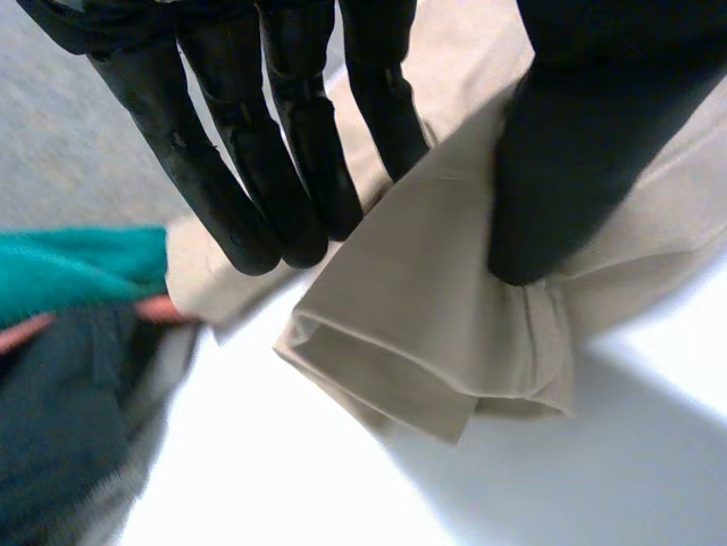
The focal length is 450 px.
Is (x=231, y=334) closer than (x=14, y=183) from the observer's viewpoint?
Yes

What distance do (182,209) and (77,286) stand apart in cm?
32.4

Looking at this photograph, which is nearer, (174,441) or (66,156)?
(174,441)

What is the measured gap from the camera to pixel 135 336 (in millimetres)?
306

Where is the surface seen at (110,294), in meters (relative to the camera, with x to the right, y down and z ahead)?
(-0.169, 0.012, 0.296)

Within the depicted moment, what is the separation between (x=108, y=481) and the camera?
9.81 inches

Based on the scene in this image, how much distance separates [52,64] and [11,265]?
33.0 cm

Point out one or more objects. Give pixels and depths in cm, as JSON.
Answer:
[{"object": "green cloth", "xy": [68, 267], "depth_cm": 28.4}]

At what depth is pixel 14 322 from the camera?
10.30 inches

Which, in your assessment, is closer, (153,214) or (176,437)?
(176,437)

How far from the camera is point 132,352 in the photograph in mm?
301

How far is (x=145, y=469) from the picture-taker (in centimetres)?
26.4

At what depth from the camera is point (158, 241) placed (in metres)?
0.356

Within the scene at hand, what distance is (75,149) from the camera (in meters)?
0.515

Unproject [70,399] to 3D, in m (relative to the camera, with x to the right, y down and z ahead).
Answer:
(-0.162, 0.068, 0.243)

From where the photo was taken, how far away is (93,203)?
544 millimetres

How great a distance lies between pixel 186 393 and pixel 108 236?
14.8 cm

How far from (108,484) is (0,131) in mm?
435
